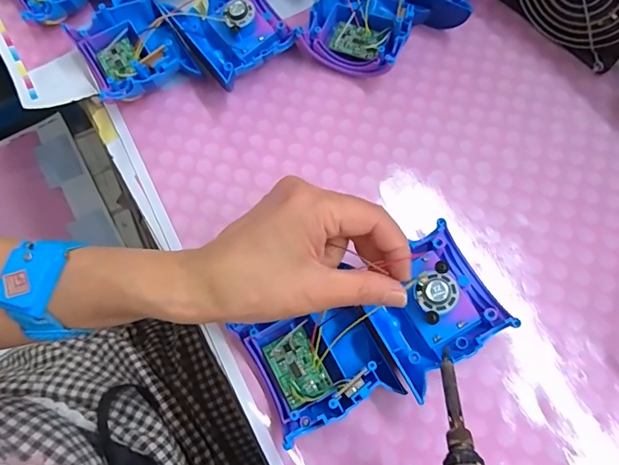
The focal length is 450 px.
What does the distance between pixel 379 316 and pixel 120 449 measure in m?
0.24

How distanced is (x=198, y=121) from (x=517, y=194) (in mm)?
259

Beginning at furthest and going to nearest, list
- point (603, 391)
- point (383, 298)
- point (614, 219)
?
point (614, 219), point (603, 391), point (383, 298)

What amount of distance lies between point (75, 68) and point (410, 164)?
305 mm

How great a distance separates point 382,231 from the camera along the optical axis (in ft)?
0.79

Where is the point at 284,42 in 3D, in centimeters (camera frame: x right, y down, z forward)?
(-2.1, -15.8, 37.2)

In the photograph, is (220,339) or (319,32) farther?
(319,32)

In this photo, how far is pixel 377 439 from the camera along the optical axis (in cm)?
29.4

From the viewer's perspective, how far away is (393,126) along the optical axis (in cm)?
36.8

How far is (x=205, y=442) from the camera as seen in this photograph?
0.43 metres

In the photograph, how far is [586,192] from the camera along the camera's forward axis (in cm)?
34.1

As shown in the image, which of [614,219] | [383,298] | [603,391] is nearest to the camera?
[383,298]

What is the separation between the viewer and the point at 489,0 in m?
0.41

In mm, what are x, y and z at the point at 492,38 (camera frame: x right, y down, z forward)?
(161, -172, 396)

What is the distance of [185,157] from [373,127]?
15.4 centimetres

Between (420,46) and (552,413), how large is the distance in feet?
0.99

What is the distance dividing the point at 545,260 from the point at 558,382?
0.270 ft

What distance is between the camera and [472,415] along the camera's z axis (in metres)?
0.29

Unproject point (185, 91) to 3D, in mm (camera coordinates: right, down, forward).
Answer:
(-106, -120, 384)

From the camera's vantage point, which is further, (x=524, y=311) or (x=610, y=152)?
(x=610, y=152)

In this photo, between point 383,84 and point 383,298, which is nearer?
point 383,298

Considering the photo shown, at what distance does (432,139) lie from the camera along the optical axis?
1.192 ft

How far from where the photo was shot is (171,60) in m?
0.35
